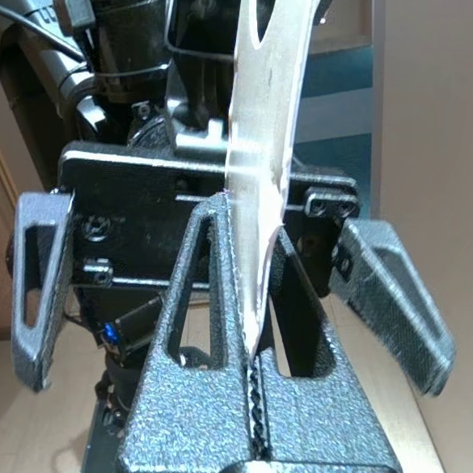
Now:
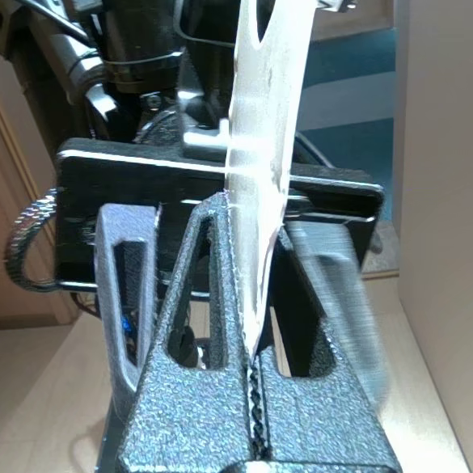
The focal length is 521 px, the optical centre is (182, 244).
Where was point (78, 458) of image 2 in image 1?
[60, 470]
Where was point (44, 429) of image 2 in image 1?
[26, 441]
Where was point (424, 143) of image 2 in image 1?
[400, 157]
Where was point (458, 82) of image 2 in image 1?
[430, 100]
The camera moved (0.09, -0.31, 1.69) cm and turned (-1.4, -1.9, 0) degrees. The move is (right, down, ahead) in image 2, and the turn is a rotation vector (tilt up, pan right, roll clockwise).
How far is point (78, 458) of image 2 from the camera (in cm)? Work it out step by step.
Match in image 1: (60, 470)
Lens distortion: small
Without the rotation = (60, 470) rotated by (1.4, 1.9, 0) degrees = (79, 453)
Disparity in y = 453 - 458 = -5 px, too small to triangulate
Depth: about 118.0 cm
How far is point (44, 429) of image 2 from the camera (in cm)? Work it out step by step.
Match in image 1: (26, 441)
Lens distortion: small
Without the rotation = (26, 441) rotated by (1.4, 1.9, 0) degrees = (46, 425)
Disparity in y = 425 - 429 = -4 px, too small to triangulate
Depth: about 127.6 cm
